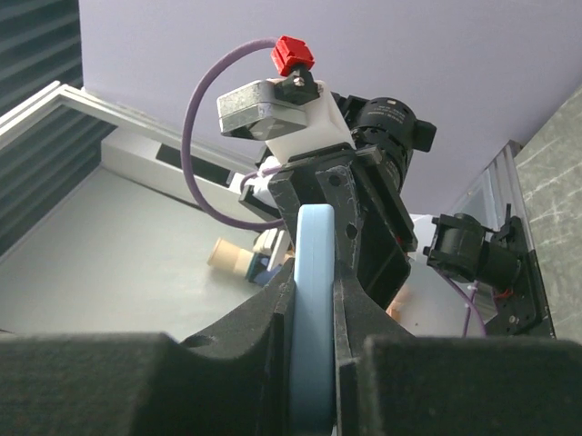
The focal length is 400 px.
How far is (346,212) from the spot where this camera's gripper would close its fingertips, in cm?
9.5

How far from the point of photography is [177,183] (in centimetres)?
361.0

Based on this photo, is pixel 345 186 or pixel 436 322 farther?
pixel 436 322

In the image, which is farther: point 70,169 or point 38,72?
point 70,169

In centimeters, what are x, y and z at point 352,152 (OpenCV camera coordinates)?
(3.9, -4.2, 24.7)

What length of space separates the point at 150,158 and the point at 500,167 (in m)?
3.259

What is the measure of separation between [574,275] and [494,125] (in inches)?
14.07

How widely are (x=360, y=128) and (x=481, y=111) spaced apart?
1.661 ft

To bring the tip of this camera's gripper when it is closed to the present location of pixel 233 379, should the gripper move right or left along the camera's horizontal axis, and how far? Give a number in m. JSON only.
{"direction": "left", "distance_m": 0.018}

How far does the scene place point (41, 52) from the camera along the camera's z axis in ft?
8.930

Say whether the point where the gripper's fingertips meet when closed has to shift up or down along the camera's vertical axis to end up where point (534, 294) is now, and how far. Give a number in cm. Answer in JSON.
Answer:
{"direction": "down", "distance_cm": 8.8}

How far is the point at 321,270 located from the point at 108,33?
0.868 m

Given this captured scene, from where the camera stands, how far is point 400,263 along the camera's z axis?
26.8 centimetres

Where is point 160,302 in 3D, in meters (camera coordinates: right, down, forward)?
(-0.953, 0.628, 3.034)

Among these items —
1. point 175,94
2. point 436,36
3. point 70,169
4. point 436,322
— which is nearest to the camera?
point 436,36

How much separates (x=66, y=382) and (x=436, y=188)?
0.893m

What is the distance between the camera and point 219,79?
0.802 m

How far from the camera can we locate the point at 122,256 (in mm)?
3225

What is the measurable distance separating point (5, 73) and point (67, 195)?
1.177m

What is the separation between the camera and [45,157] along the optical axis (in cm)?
312.6

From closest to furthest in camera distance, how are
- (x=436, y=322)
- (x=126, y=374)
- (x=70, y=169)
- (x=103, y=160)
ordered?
1. (x=126, y=374)
2. (x=436, y=322)
3. (x=70, y=169)
4. (x=103, y=160)

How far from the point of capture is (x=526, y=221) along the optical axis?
59.3 cm

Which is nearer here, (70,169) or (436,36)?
(436,36)

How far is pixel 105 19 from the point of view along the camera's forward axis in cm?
78.7

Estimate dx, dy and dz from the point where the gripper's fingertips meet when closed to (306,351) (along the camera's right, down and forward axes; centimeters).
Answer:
(-0.7, 1.4, -5.3)

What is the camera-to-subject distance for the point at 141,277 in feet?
10.293

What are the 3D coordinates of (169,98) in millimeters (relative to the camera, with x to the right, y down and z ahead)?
(-257, -256, 874)
